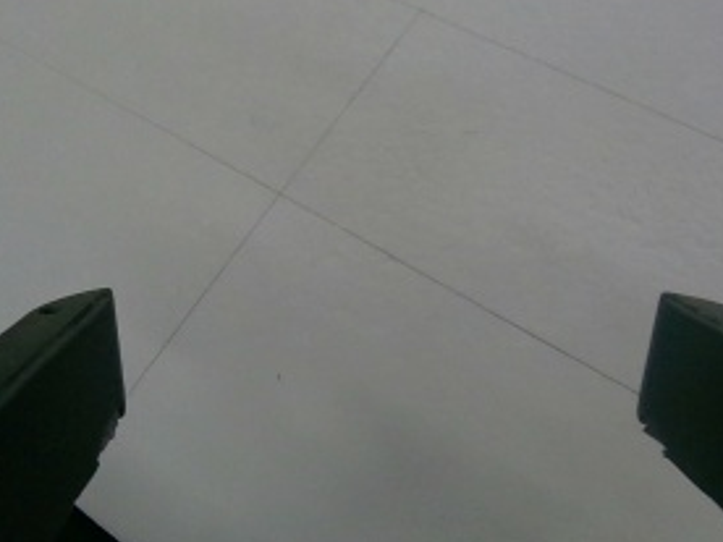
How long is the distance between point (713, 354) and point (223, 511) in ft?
0.400

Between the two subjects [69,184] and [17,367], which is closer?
[17,367]

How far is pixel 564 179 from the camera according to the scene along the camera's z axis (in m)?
0.190

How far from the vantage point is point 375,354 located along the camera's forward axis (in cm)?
16.7

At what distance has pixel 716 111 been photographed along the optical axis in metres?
0.201

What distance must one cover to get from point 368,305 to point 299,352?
25mm

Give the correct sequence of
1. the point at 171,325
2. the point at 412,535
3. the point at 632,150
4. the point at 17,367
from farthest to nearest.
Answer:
the point at 632,150 → the point at 171,325 → the point at 412,535 → the point at 17,367

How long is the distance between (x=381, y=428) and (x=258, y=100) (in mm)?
121

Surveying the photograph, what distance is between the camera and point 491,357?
168mm

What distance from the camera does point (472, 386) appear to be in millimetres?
164

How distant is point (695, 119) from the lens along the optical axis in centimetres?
20.0

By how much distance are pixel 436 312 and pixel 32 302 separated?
125mm

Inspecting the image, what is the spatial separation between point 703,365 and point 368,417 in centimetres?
9.3

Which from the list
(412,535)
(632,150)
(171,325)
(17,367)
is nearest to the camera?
(17,367)

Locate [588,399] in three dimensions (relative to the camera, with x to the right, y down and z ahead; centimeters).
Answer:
(6.4, 3.6, 16.3)

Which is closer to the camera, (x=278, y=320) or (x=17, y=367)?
(x=17, y=367)

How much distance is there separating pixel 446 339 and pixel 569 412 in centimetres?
3.9

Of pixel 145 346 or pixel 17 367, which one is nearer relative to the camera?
pixel 17 367

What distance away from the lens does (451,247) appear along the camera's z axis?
0.181 m

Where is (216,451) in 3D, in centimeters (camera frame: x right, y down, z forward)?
(-4.1, 5.1, 15.6)

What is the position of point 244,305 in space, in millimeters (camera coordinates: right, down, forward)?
(-36, 11, 173)

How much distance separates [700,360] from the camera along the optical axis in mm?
85

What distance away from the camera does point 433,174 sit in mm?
191
